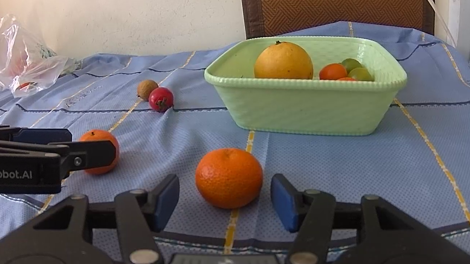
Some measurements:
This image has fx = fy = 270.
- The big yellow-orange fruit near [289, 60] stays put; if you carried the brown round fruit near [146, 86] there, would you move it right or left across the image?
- right
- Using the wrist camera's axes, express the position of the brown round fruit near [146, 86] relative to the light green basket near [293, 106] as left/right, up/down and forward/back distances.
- left 0.148 m, up 0.029 m, forward 0.119 m
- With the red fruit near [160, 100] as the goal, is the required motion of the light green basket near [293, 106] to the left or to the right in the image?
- left
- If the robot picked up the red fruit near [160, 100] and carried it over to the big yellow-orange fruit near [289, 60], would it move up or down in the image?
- up
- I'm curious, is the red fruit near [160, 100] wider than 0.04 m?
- no
